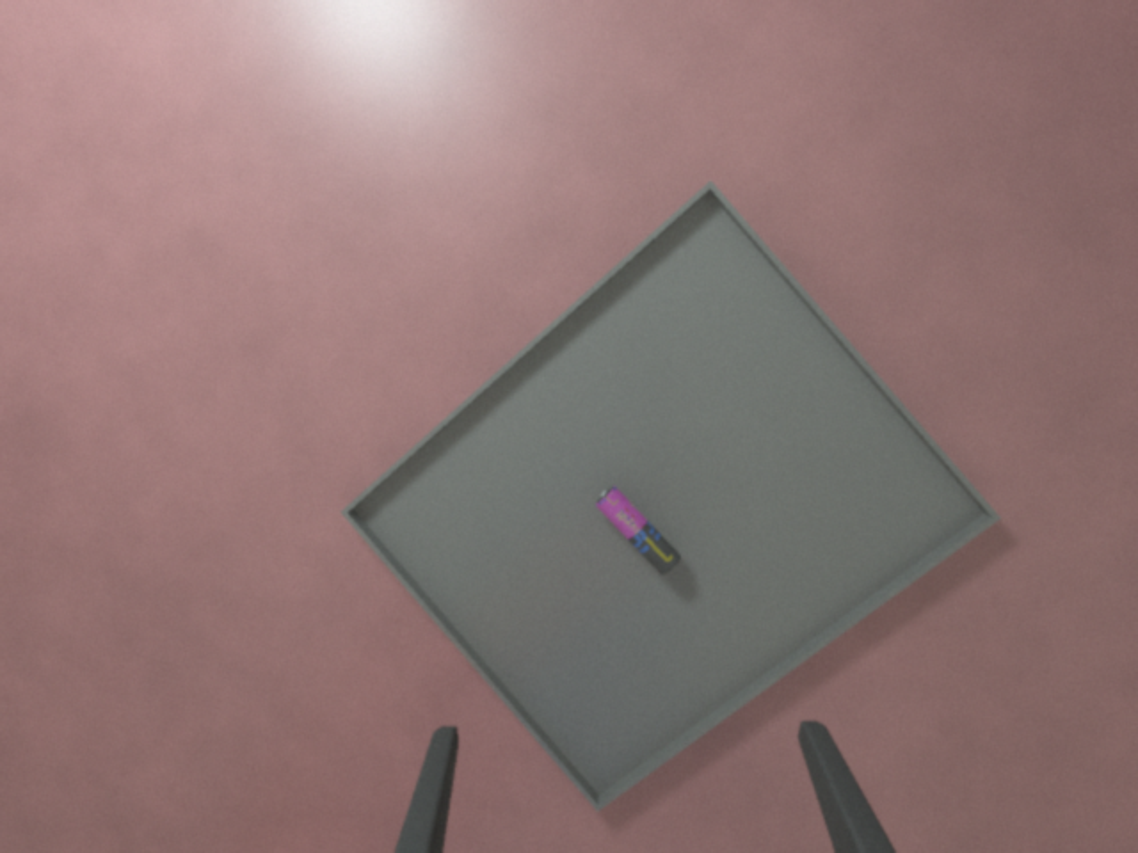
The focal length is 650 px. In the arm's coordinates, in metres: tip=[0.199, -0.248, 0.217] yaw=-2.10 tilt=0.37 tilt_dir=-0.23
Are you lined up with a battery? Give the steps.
Battery: at (639, 530)
Spot straight below the gripper: (640, 498)
Gap right in the image: about 0.000 m
Gap up in the image: about -0.014 m
Image right, in the arm's axes = (cos(yaw), sin(yaw)) = (cos(-2.10), sin(-2.10)) = (-0.505, -0.863)
Image up, in the arm's axes = (-sin(yaw), cos(yaw)) = (0.863, -0.505)
Move = gap right * image right + gap up * image up = 0.000 * (-0.505, -0.863) + (-0.014) * (0.863, -0.505) = (-0.012, 0.007) m
Target = tip + move = (0.199, -0.248) + (-0.012, 0.007) = (0.187, -0.241) m
Distance to move = sqrt((-0.012)^2 + 0.007^2) = 0.014 m
Lined up (within 0.02 m)? 0.014 < 0.02, so yes
